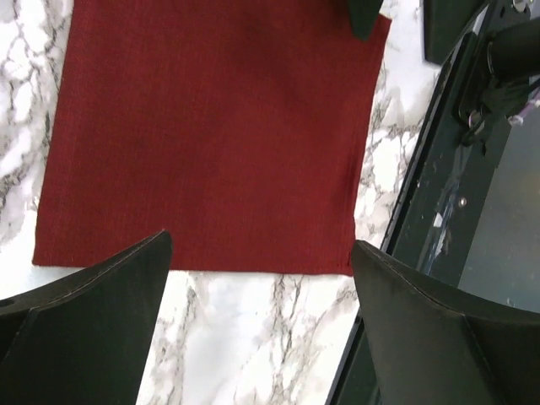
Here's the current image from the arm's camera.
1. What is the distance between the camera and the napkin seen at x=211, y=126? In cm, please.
24.6
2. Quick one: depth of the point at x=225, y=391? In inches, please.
10.6
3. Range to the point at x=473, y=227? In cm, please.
41.4
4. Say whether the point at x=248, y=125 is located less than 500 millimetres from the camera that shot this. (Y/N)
Y
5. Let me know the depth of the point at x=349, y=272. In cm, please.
31.8
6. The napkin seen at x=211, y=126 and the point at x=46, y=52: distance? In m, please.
0.109
